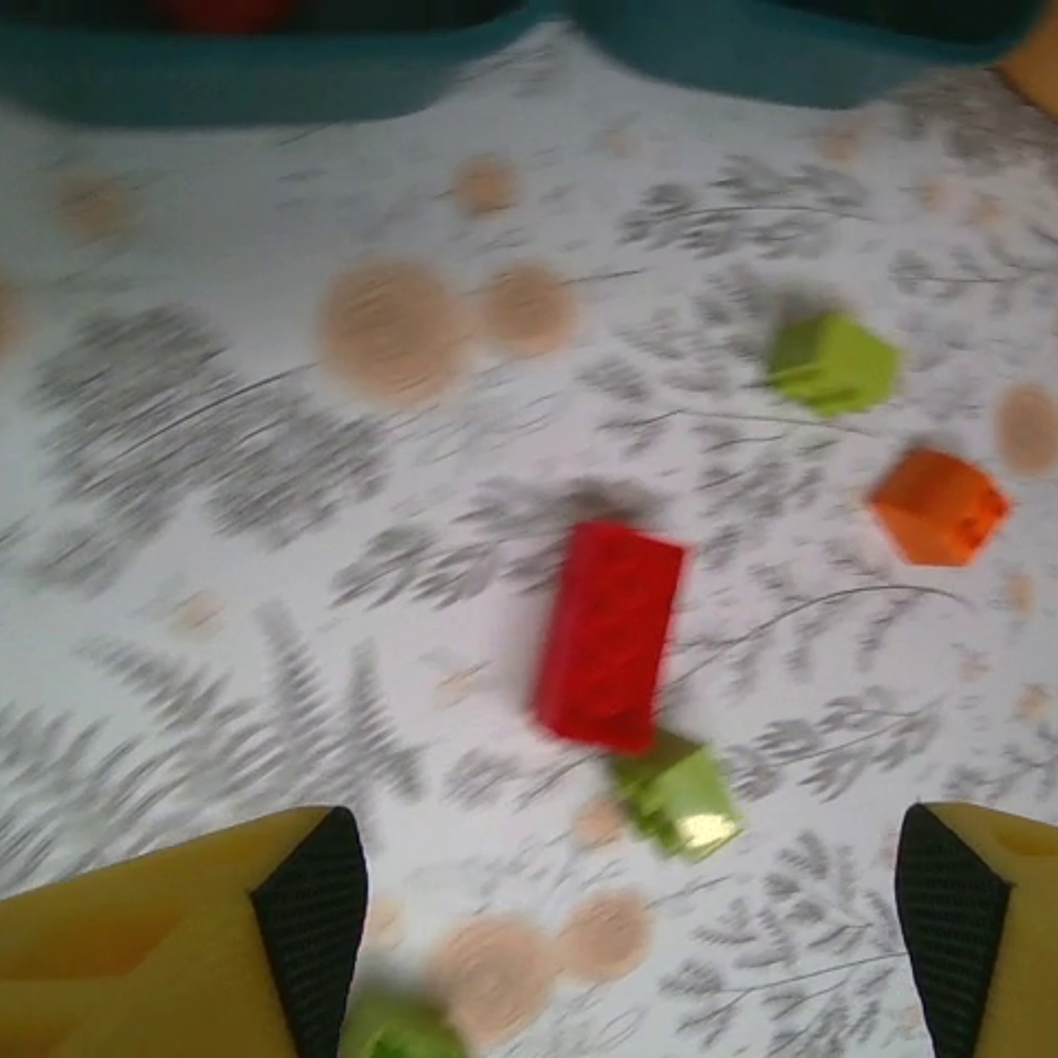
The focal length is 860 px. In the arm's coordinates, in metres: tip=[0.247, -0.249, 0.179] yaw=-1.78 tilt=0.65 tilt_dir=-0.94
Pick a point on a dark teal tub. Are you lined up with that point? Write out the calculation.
Dark teal tub: pixel (805, 54)
Spot straight below the gripper: (363, 666)
Gap right in the image ≈ 0.115 m
Gap up in the image ≈ 0.173 m
Image right, in the arm's axes = (cos(yaw), sin(yaw)) = (cos(-1.78), sin(-1.78)) = (-0.208, -0.978)
Image up, in the arm's axes = (-sin(yaw), cos(yaw)) = (0.978, -0.208)
Move = gap right × image right + gap up × image up = 0.115 × (-0.208, -0.978) + 0.173 × (0.978, -0.208) = (0.145, -0.148) m
Goal = tip + move = (0.247, -0.249) + (0.145, -0.148) = (0.392, -0.397) m
Length of the move = √(0.145² + (-0.148)²) = 0.207 m
Lined up (within 0.02 m)? 0.207 ≥ 0.02, so no
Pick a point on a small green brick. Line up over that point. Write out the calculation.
Small green brick: pixel (829, 364)
Spot straight below the gripper: (363, 666)
Gap right in the image ≈ 0.140 m
Gap up in the image ≈ 0.089 m
Image right, in the arm's axes = (cos(yaw), sin(yaw)) = (cos(-1.78), sin(-1.78)) = (-0.208, -0.978)
Image up, in the arm's axes = (-sin(yaw), cos(yaw)) = (0.978, -0.208)
Move = gap right × image right + gap up × image up = 0.140 × (-0.208, -0.978) + 0.089 × (0.978, -0.208) = (0.058, -0.155) m
Goal = tip + move = (0.247, -0.249) + (0.058, -0.155) = (0.305, -0.404) m
Length of the move = √(0.058² + (-0.155)²) = 0.165 m
Lined up before moving (within 0.02 m)? 0.165 ≥ 0.02, so no
